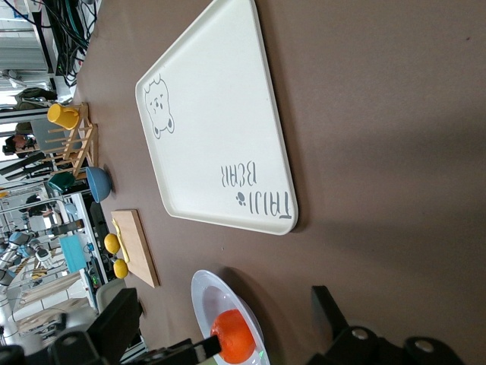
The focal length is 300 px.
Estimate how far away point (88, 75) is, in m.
0.91
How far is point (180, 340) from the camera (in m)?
0.85
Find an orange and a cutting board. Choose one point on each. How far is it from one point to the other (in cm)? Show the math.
Orange: pixel (230, 327), depth: about 42.8 cm
Cutting board: pixel (140, 265), depth: about 94.0 cm
Difference in the image plane: about 31.7 cm
Depth difference = 94.0 - 42.8 = 51.2 cm
Total distance = sqrt(difference in the image plane^2 + depth difference^2) = sqrt(31.7^2 + 51.2^2) = 60.2 cm
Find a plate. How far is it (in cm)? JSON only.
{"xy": [213, 298], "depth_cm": 51.5}
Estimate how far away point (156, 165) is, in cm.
59.3
